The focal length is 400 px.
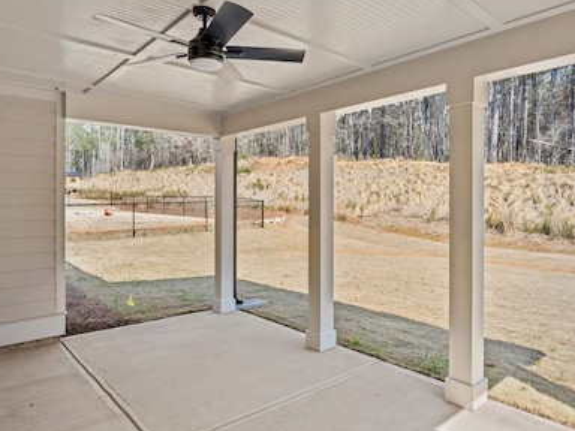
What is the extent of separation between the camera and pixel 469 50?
254cm

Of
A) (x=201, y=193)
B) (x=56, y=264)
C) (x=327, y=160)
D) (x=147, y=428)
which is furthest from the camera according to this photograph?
(x=201, y=193)

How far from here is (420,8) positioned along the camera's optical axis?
213 centimetres

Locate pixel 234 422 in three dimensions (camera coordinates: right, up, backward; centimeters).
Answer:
(-31, -130, -260)

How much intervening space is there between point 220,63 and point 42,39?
146 centimetres

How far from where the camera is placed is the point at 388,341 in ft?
13.3

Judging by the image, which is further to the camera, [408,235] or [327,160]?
[408,235]

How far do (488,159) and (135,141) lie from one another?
14314mm

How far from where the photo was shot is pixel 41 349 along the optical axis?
165 inches

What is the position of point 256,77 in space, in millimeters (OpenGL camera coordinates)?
(-247, 1233, -3572)

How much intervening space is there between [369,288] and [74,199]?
26.5 feet

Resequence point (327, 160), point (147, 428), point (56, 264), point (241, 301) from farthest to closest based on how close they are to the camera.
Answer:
point (241, 301) → point (56, 264) → point (327, 160) → point (147, 428)

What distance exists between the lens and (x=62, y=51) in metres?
3.17

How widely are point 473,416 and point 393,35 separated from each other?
8.34 feet

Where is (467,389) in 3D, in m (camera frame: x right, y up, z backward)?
(1.23, -1.17, -2.59)

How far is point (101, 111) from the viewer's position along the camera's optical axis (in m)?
4.54

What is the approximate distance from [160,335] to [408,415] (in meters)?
2.75

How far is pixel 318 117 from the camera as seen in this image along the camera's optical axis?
3.78m

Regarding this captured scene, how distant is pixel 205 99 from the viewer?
177 inches

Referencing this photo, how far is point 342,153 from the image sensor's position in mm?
10479

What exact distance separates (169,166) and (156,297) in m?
10.2

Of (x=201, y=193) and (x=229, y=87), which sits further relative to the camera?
(x=201, y=193)

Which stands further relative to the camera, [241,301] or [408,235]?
[408,235]
